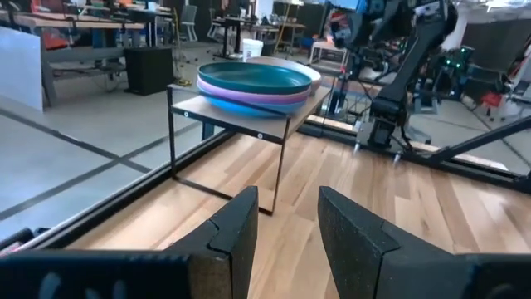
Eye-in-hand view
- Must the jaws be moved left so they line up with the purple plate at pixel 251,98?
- Yes
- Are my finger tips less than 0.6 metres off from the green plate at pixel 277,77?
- Yes
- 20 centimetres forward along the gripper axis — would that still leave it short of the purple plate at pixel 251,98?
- Yes
